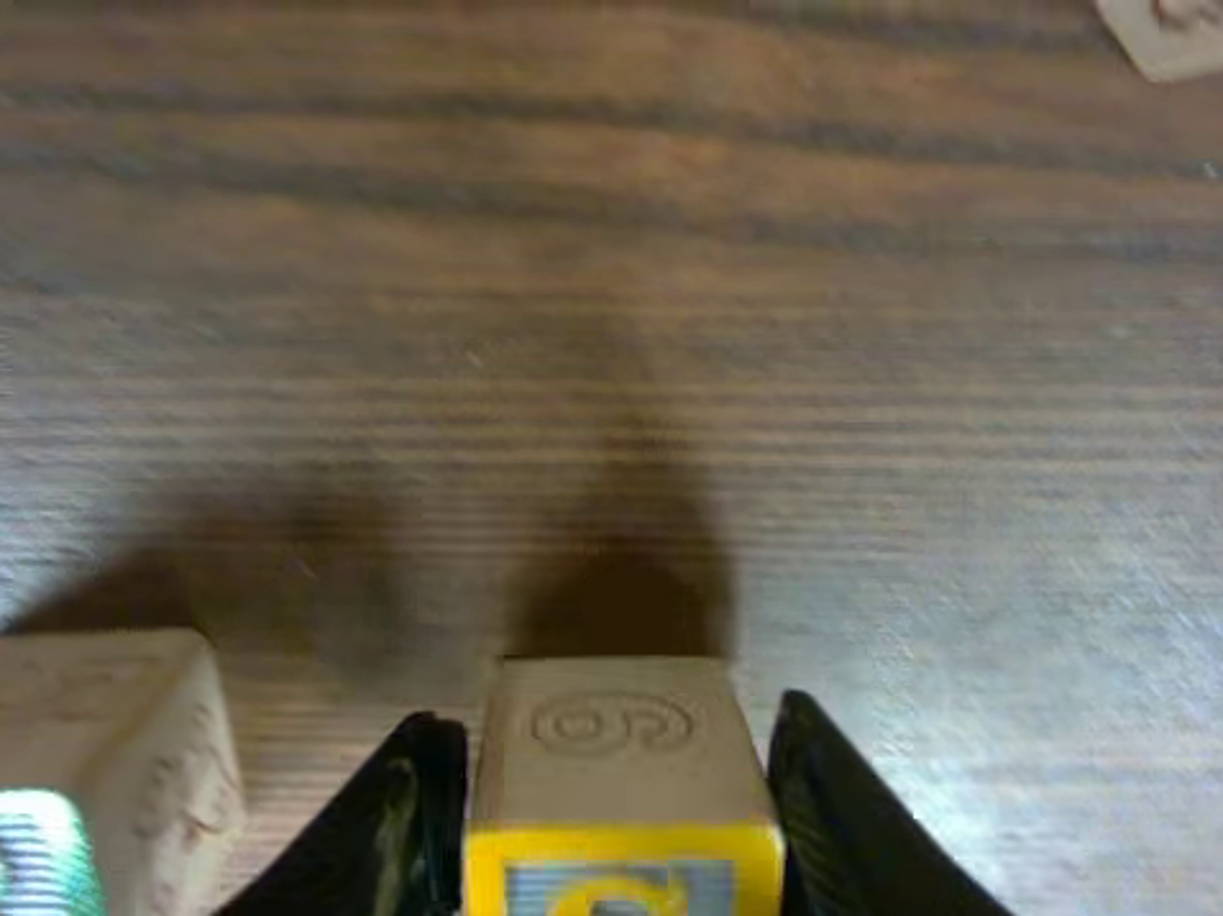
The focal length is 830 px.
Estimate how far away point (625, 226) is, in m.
0.09
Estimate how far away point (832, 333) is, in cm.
9.4
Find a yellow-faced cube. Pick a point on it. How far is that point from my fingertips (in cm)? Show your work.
Where the fingertips would meet: at (579, 756), depth ≈ 9.5 cm
Yellow-faced cube: at (623, 807), depth ≈ 7.6 cm
Forward = object depth − fingertip depth = 7.6 − 9.5 = -1.9 cm
Right of the fingertips ≈ 0.4 cm
Down from the fingertips ≈ -0.2 cm
Straight-line distance = √(forward² + right² + down²) = √((-1.9)² + 0.4² + (-0.2)²) = 2.0 cm
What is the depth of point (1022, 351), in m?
0.10
